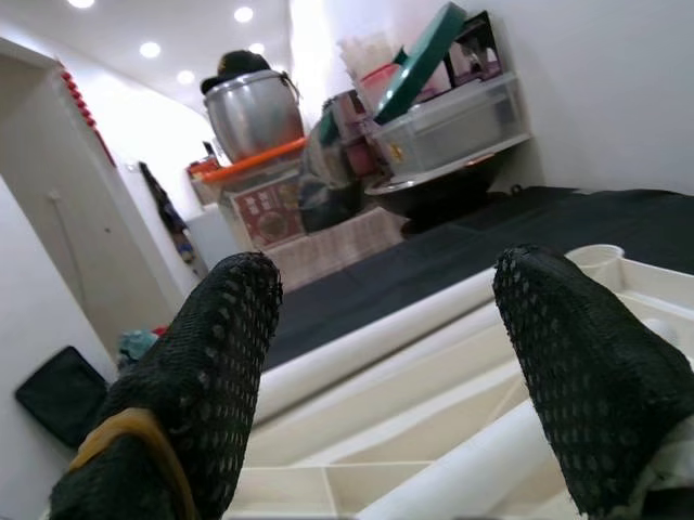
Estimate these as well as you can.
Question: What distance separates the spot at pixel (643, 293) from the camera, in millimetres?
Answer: 377 millimetres

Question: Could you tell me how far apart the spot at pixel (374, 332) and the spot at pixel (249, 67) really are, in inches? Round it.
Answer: 46 inches

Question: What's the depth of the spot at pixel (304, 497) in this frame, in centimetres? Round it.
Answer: 30 centimetres

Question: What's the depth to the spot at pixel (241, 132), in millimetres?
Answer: 1299 millimetres

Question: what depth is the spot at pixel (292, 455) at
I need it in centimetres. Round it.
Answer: 34 centimetres

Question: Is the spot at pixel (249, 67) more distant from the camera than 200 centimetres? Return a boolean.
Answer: false

